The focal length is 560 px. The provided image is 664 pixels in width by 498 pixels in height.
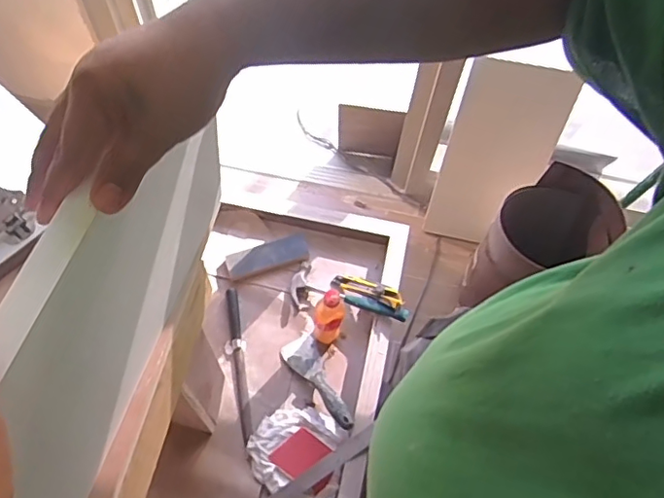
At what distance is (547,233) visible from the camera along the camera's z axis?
1.28 meters

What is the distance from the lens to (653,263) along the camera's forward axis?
0.770 feet

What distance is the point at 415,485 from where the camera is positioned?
1.091 ft

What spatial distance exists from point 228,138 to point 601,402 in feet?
5.58

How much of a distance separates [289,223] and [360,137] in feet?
2.18

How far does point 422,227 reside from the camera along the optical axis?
63.88 inches

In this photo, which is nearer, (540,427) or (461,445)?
(540,427)

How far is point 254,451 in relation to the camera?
3.239 ft

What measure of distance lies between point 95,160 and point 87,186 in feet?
0.06

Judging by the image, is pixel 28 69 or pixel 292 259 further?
pixel 28 69

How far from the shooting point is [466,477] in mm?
296

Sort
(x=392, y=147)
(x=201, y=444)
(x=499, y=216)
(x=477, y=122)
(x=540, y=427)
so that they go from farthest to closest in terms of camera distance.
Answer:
(x=392, y=147) > (x=477, y=122) > (x=499, y=216) > (x=201, y=444) > (x=540, y=427)

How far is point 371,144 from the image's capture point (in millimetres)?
1786

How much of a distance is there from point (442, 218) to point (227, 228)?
2.219ft

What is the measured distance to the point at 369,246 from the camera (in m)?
1.19

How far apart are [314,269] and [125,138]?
0.88m

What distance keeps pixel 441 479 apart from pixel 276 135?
5.328 ft

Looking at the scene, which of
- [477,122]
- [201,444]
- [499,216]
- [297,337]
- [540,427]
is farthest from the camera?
[477,122]

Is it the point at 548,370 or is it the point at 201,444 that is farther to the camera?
the point at 201,444

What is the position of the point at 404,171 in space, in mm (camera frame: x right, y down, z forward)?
(205, -220, 1599)

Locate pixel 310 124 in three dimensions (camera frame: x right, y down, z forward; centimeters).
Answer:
(-7.2, -41.0, 183.6)

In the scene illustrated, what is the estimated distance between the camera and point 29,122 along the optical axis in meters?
0.62

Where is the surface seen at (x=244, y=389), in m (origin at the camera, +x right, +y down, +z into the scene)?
(-0.167, 0.267, 1.047)
